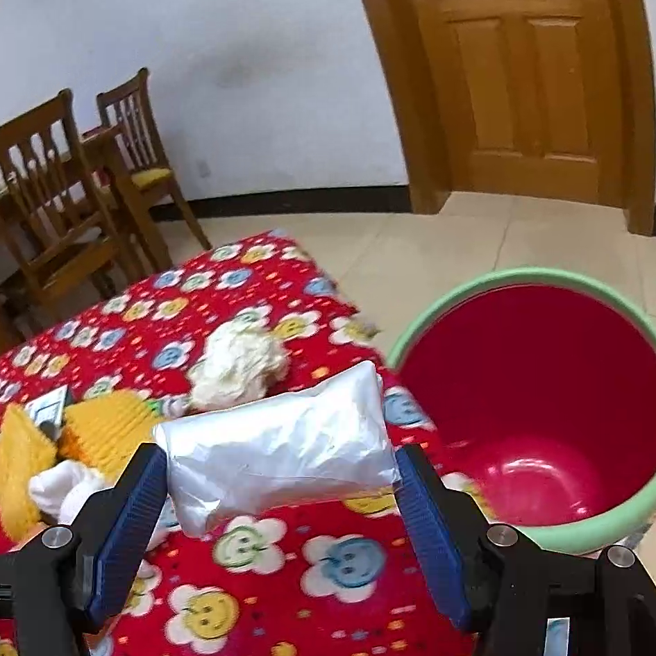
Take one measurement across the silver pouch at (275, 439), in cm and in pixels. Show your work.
True span ≈ 3.1 cm
Endpoints: (265, 398), (291, 505)
Span in the image = √((291 − 265)² + (505 − 398)²) = 110 px
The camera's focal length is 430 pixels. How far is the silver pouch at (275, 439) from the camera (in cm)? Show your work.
Depth = focal length × true span ÷ span in the image = 430 × 3.1 ÷ 110 = 12.1 cm
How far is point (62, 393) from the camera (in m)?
0.335
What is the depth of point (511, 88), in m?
1.258
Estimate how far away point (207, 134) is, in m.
1.979
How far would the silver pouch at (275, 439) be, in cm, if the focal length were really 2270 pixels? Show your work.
Depth = focal length × true span ÷ span in the image = 2270 × 3.1 ÷ 110 = 64.0 cm
